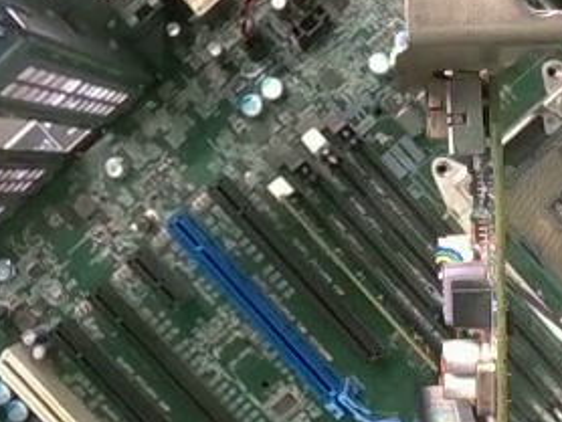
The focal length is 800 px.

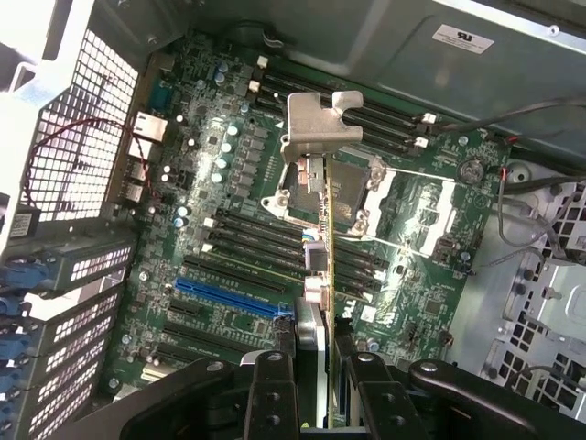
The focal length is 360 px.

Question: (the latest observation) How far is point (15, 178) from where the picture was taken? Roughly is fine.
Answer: 16 centimetres

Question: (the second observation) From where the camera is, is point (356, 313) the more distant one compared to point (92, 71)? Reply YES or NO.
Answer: YES

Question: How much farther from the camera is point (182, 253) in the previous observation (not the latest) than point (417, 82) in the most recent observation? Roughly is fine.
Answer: 4 centimetres

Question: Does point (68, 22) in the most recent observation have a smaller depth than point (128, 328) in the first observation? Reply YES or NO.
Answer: YES

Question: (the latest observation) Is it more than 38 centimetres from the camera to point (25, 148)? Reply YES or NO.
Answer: NO

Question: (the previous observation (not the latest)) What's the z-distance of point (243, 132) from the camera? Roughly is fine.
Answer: 31 centimetres

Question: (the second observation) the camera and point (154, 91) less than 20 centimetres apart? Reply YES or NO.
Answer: NO

